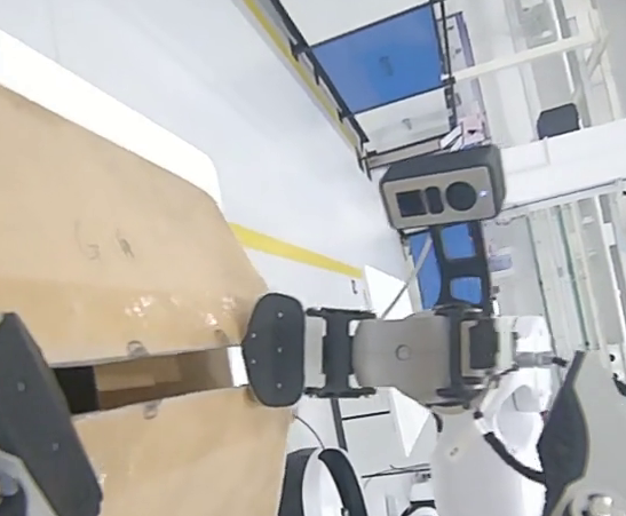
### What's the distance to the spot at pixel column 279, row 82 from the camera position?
~380.2 centimeters.

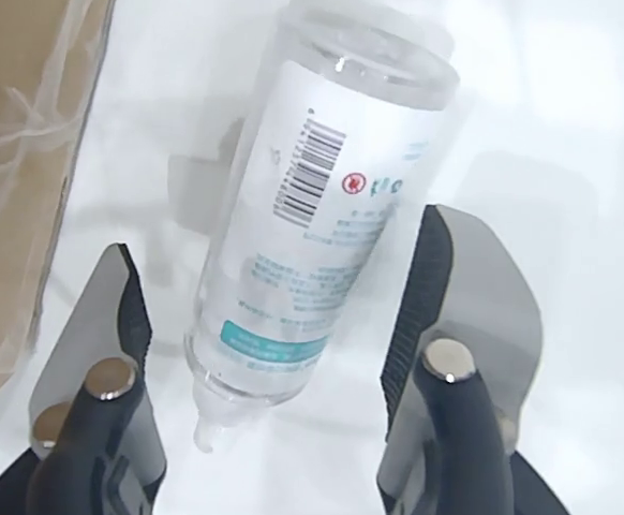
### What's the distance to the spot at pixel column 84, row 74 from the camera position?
~13.8 centimeters.

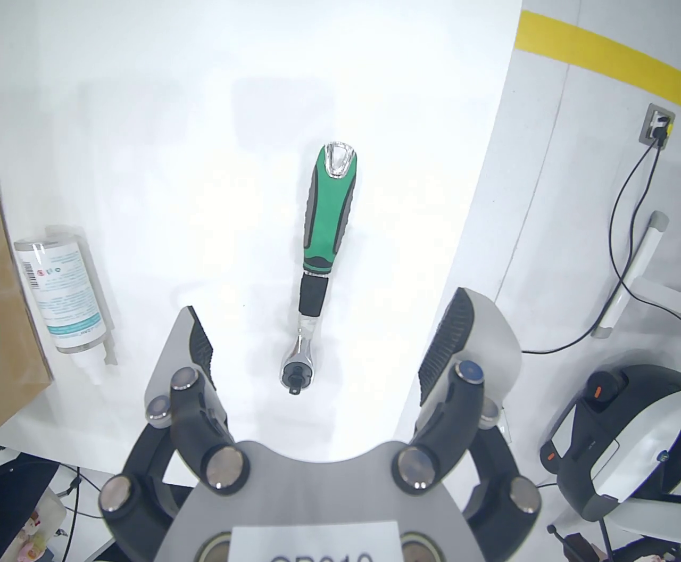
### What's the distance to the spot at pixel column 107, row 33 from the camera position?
~14.5 centimeters.

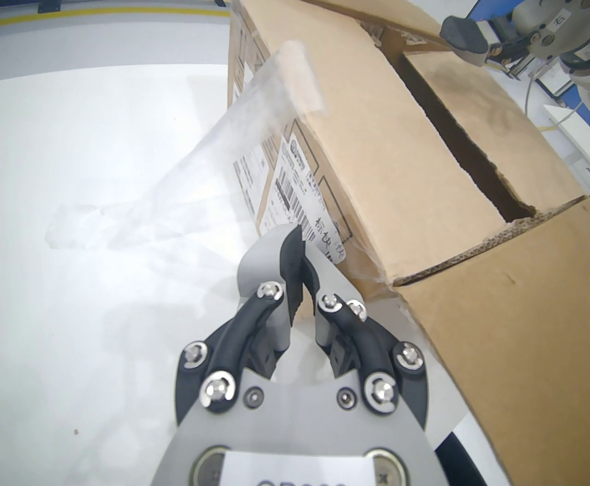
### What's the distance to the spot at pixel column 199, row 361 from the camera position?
~6.9 centimeters.

